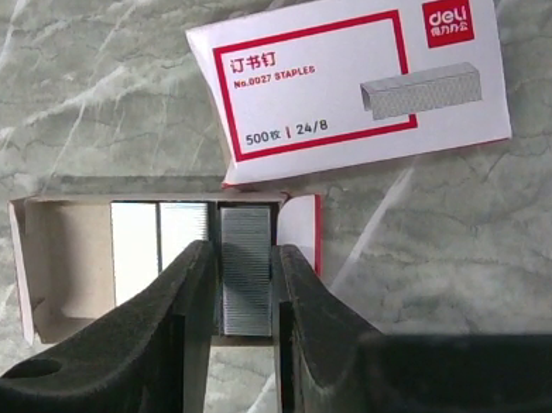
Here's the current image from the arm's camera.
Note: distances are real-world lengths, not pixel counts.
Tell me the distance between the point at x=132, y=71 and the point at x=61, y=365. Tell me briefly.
96 mm or so.
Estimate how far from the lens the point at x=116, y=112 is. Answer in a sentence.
It's roughly 157 mm from the lens.
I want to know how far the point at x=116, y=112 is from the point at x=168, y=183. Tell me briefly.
Around 23 mm.
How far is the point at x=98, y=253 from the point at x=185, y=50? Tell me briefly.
Around 58 mm, point to point.
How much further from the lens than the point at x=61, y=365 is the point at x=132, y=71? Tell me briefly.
Around 78 mm deeper.
